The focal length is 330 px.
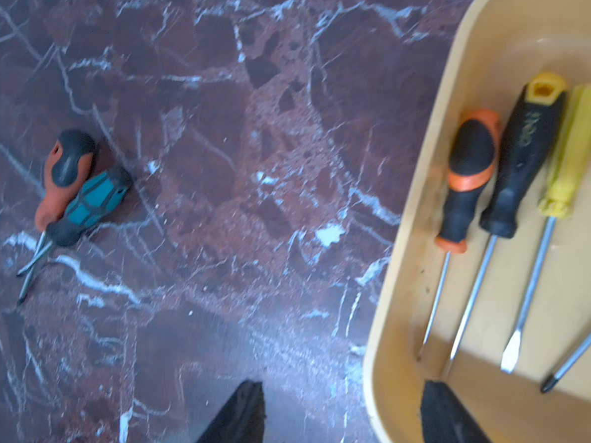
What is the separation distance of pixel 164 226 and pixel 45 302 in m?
0.174

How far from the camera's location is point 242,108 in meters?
0.271

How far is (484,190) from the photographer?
7.64 inches

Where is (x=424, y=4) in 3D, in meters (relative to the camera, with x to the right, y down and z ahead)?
(0.086, -0.134, 0.205)

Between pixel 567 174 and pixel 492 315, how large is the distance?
90mm

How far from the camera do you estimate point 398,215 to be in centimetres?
22.2

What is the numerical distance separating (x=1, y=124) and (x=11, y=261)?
13.8cm

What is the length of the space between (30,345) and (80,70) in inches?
10.67

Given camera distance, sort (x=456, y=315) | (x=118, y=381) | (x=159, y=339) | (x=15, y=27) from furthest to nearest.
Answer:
(x=15, y=27) > (x=118, y=381) > (x=159, y=339) > (x=456, y=315)

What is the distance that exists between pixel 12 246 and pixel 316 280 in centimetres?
35.2

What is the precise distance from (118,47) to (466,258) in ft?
1.121

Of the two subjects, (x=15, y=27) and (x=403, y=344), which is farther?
(x=15, y=27)

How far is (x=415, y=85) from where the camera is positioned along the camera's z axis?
0.693 feet

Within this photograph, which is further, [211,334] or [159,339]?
[159,339]

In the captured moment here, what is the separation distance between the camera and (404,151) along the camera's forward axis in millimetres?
217

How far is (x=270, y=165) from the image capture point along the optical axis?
0.864 ft

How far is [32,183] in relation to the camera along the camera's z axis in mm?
388

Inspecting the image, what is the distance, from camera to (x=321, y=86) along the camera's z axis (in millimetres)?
241

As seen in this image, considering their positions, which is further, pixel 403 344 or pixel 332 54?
pixel 332 54

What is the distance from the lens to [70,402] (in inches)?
14.95

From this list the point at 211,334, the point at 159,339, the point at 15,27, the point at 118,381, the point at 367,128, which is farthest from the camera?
the point at 15,27

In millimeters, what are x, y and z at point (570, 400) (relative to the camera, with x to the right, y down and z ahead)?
(165, 100, 185)

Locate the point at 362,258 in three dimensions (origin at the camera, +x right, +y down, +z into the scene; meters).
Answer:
(0.049, 0.024, 0.235)
